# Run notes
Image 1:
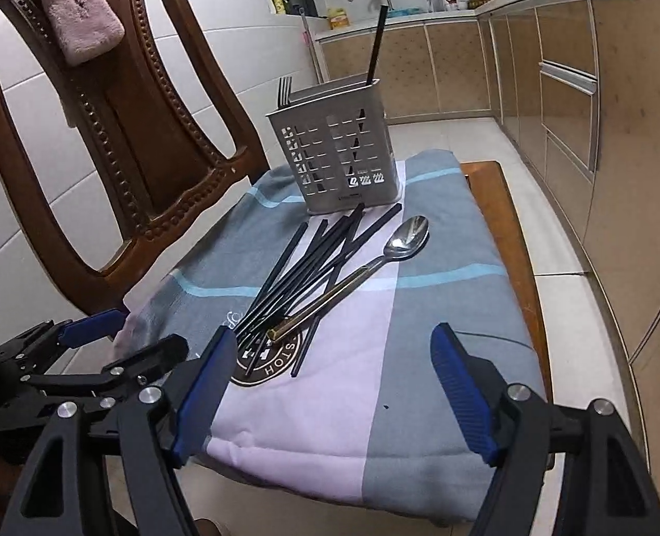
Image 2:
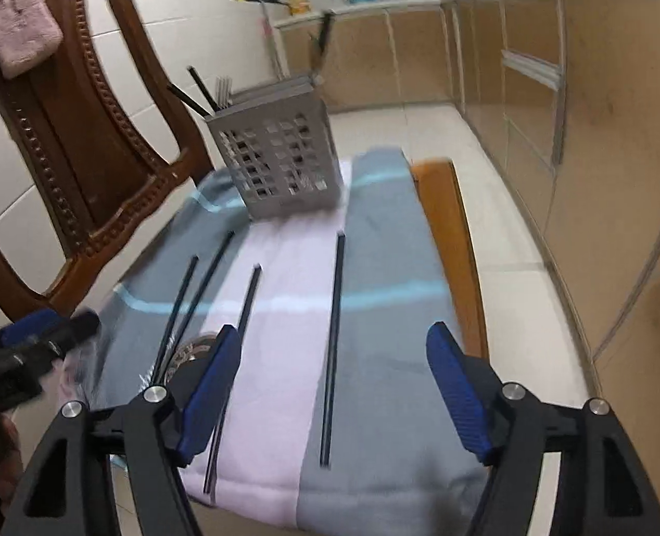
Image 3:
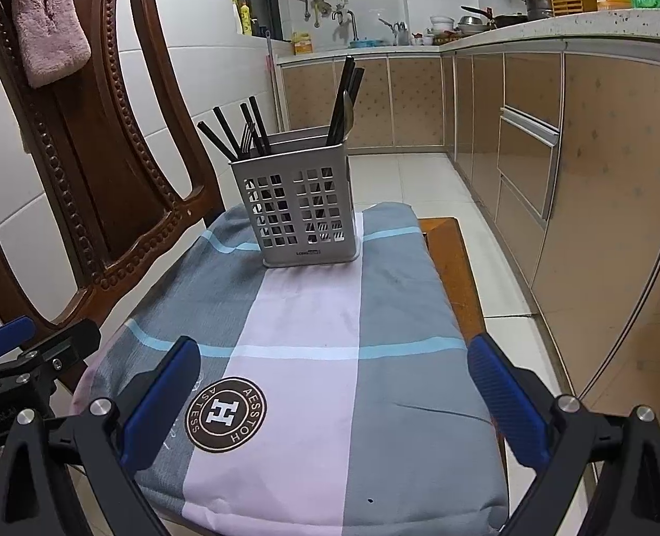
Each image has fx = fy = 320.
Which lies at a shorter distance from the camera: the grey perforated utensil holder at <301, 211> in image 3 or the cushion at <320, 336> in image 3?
the cushion
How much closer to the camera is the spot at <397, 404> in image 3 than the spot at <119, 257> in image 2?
22 inches
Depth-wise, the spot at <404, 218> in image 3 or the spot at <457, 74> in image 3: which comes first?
the spot at <404, 218> in image 3
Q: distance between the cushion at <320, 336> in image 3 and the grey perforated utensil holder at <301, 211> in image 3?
6 inches
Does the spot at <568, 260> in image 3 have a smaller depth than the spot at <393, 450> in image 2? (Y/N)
N
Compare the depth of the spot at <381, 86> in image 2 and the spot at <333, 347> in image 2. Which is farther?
the spot at <381, 86> in image 2
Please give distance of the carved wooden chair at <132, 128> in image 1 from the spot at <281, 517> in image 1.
28 inches
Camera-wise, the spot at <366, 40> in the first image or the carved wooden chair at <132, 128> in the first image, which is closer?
the carved wooden chair at <132, 128> in the first image
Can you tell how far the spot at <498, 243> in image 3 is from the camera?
45 inches
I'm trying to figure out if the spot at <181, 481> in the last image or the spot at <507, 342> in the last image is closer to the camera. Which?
the spot at <181, 481> in the last image
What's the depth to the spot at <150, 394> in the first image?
3 inches
